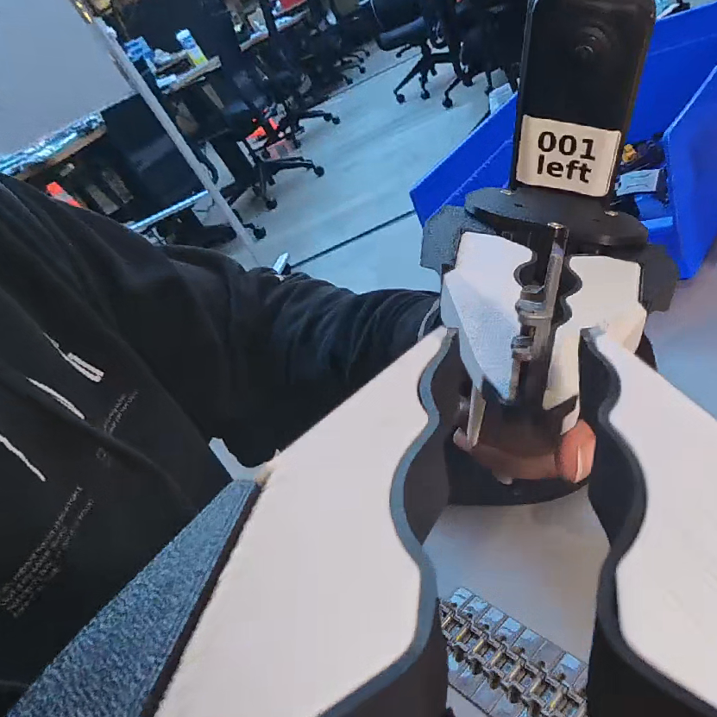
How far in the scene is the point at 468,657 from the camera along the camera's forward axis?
293mm

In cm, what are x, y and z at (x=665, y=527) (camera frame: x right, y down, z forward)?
(3.8, 2.1, 7.8)

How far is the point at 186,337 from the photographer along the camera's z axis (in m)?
0.446

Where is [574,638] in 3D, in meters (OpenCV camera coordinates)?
(0.091, 0.118, 0.272)

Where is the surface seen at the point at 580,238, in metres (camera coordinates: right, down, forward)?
(0.082, -0.043, 0.244)

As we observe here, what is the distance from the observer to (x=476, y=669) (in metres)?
0.287

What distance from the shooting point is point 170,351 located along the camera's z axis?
0.445m

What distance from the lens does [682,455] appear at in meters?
0.089

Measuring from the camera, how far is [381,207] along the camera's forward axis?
3.479 meters

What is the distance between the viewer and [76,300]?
1.325 ft

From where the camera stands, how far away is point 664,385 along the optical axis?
105 mm

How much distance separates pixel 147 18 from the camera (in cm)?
524.8
